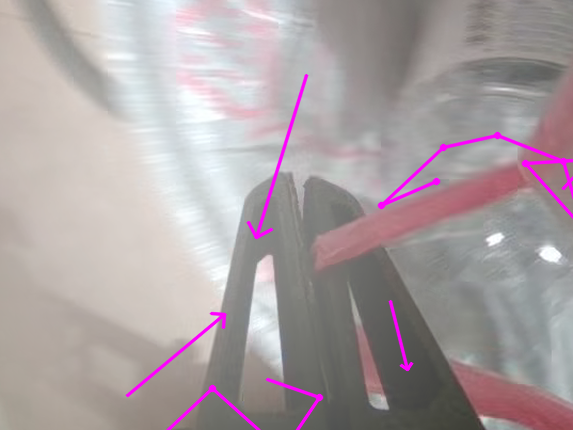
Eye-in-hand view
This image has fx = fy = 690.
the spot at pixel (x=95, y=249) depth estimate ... 67 cm
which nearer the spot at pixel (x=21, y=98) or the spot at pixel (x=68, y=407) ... the spot at pixel (x=21, y=98)
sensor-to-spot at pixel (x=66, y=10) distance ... 53 cm
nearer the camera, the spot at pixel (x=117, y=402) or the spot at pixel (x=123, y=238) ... the spot at pixel (x=123, y=238)
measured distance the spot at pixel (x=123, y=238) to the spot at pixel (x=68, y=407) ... 37 cm
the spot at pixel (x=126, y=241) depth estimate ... 64 cm
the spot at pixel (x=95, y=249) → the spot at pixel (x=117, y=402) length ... 24 cm
